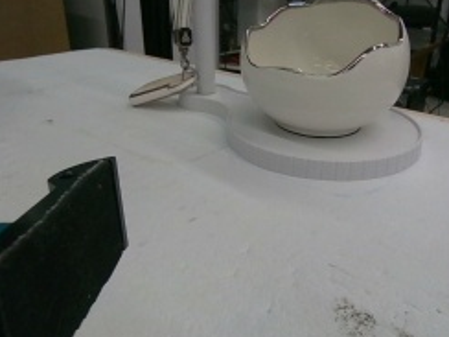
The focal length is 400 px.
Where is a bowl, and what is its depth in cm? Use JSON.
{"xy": [326, 52], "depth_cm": 36.4}
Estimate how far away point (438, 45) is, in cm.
264.2
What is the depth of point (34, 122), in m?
0.370
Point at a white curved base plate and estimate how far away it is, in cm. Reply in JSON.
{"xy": [367, 155], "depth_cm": 29.1}
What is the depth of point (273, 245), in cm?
21.4
